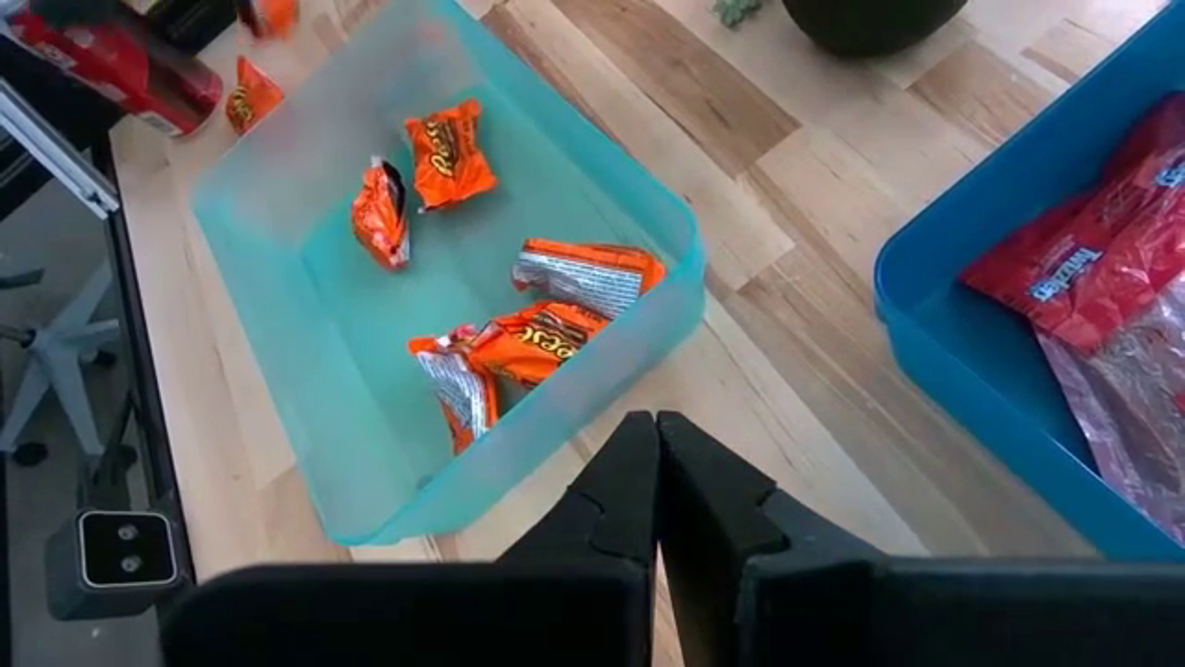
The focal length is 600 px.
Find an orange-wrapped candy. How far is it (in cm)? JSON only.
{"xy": [454, 175], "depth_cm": 34.0}
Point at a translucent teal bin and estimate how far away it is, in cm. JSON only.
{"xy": [330, 312], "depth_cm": 36.1}
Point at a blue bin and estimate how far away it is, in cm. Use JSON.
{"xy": [969, 330], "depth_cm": 23.5}
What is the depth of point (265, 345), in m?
0.283
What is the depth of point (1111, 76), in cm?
19.7
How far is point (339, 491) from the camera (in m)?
0.246
